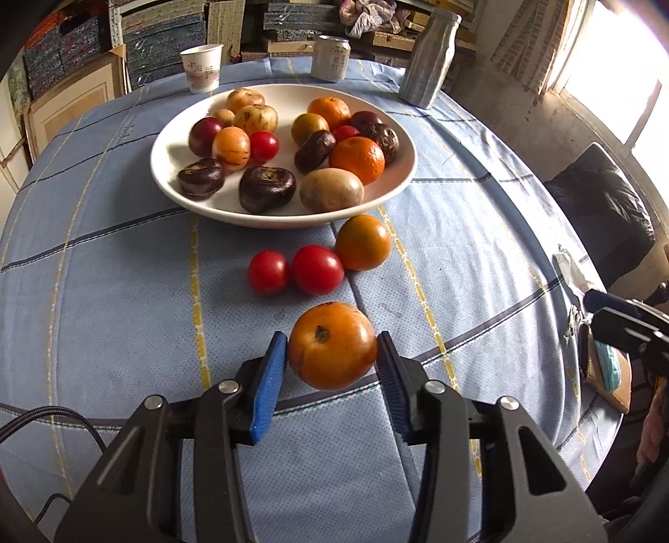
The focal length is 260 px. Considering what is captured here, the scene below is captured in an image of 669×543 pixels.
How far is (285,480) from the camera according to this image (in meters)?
0.111

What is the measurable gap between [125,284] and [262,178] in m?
0.133

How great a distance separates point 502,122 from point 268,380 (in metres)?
1.735

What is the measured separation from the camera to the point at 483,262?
0.213 m

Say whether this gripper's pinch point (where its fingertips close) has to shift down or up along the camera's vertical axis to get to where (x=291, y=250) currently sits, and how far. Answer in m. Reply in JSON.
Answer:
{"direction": "up", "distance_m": 0.053}

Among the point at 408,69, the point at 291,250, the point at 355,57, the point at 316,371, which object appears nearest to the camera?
the point at 316,371

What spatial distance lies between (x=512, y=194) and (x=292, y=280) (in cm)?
33.5

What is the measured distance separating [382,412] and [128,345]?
172 mm

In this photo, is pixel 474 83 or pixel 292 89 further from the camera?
pixel 474 83

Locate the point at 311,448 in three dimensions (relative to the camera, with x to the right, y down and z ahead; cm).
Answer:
(-1.1, 9.9, 12.4)

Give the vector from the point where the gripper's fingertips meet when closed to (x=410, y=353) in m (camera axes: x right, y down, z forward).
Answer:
(0.053, 0.017, 0.030)

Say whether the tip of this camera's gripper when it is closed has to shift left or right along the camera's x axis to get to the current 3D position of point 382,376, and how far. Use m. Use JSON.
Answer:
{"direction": "right", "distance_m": 0.023}

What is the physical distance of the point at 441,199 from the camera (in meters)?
0.246

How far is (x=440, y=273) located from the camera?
197 millimetres

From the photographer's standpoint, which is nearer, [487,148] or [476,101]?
[487,148]

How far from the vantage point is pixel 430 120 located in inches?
13.72

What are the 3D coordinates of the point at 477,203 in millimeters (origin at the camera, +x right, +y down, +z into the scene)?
(171, -84, 256)

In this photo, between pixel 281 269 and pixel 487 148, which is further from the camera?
pixel 487 148

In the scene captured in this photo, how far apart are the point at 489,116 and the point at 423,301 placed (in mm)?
1664

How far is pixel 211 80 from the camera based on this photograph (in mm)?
303

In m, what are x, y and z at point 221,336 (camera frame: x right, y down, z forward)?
(-0.068, 0.038, 0.147)

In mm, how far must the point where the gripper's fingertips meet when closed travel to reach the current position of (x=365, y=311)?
47

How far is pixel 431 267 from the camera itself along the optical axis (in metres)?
0.199

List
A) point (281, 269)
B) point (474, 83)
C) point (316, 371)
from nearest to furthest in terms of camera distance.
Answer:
point (316, 371) → point (281, 269) → point (474, 83)

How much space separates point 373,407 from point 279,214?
145mm

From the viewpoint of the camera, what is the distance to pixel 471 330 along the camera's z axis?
177 millimetres

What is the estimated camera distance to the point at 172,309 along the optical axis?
0.148 metres
